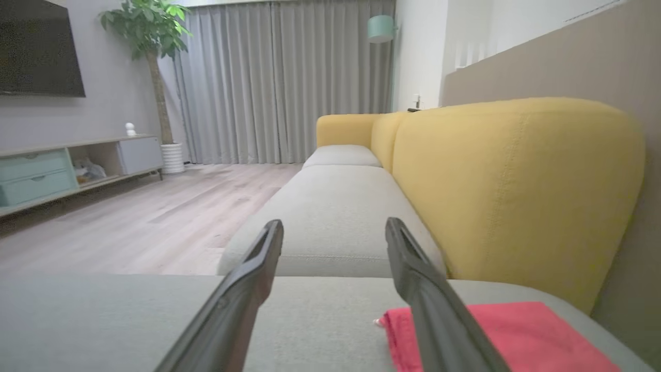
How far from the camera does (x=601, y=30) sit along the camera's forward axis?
0.549m

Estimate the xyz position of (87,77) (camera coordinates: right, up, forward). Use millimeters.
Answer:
(-2251, 1188, 2233)

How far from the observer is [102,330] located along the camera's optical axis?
31.5cm

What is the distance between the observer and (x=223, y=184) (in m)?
2.607

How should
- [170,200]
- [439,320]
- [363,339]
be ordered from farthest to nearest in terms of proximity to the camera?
[170,200]
[363,339]
[439,320]

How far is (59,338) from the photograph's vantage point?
0.302 meters

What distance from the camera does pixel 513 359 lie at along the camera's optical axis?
0.690 ft

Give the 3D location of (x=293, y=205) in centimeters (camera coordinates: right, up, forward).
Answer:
(-12.3, 0.1, 83.5)

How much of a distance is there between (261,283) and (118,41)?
147.56 inches

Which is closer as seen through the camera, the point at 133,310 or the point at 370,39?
the point at 133,310

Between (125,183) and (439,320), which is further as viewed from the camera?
(125,183)

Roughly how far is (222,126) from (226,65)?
0.805 metres

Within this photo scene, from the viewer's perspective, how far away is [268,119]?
11.729 ft

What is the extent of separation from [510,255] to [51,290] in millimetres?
858

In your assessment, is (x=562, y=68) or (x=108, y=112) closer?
(x=562, y=68)

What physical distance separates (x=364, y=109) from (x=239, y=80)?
5.735ft

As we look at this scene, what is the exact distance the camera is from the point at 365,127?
2.686 meters

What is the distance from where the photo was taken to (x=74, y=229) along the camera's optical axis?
1554mm

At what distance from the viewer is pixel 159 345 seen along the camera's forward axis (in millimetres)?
293

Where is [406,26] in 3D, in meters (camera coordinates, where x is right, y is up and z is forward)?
(0.763, 1.814, 2.523)

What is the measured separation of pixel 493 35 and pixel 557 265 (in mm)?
1568

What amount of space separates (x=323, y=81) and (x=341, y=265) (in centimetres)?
334.7

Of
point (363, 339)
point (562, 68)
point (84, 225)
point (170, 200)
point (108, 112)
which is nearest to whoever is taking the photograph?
point (363, 339)
